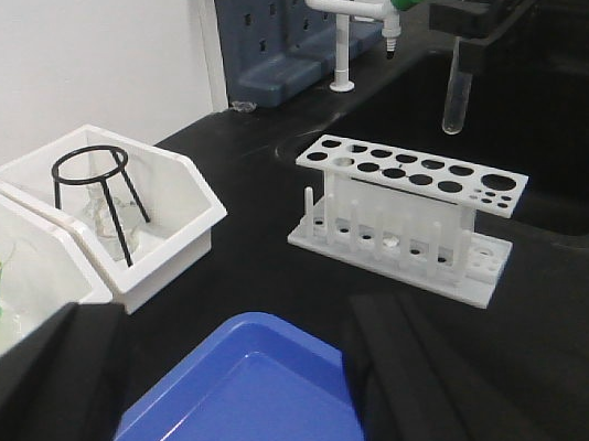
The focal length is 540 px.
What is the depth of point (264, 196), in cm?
73.0
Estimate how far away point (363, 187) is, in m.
0.583
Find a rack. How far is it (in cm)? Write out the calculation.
Position in the image: (410, 190)
Endpoints: (387, 275), (416, 152)
Size in pixels = √((416 − 387)² + (275 − 152)²) = 126 px
Real size ≈ 13.5 cm
Depth = focal length × real size ÷ size in pixels = 540 × 13.5 ÷ 126 = 57.9 cm
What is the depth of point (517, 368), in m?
0.472
